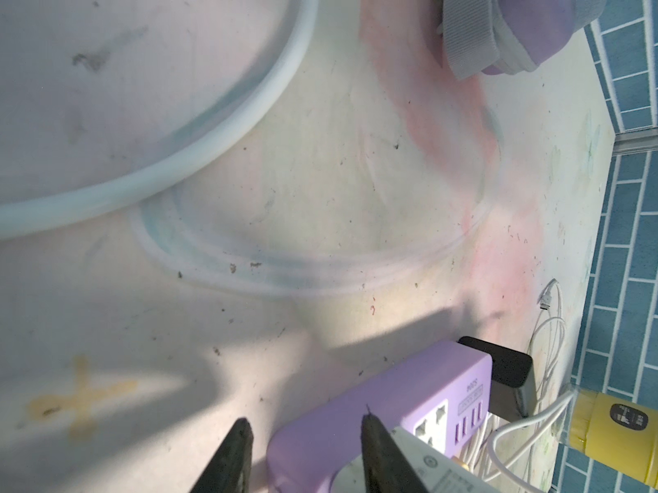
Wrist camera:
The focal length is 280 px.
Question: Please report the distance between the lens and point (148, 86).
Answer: Somewhere near 3.0 in.

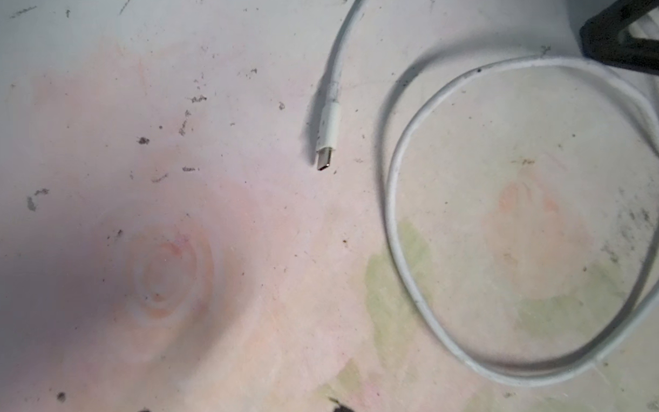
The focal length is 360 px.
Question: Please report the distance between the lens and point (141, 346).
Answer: Somewhere near 4.7 in.

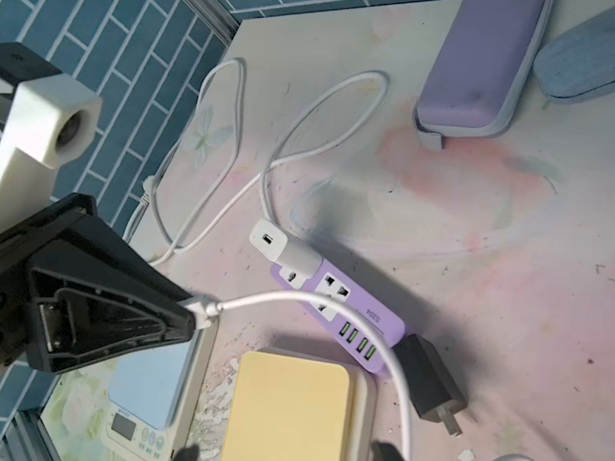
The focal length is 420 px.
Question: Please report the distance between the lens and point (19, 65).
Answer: Somewhere near 6.5 in.

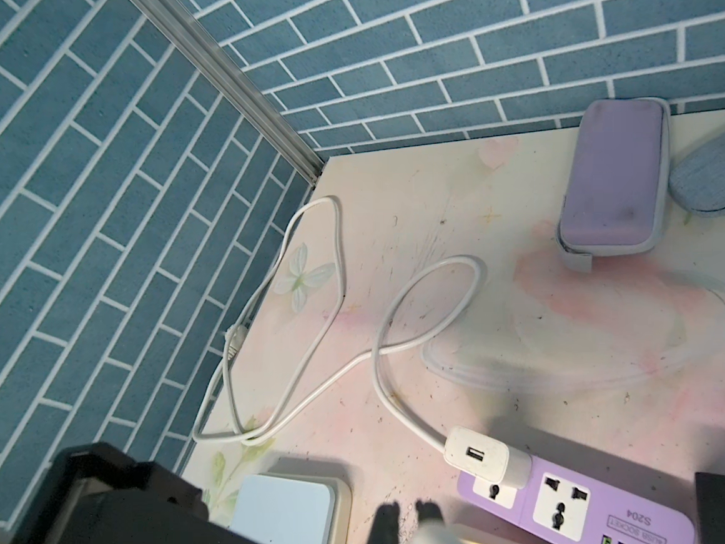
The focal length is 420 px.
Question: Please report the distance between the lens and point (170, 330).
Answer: Somewhere near 24.8 in.

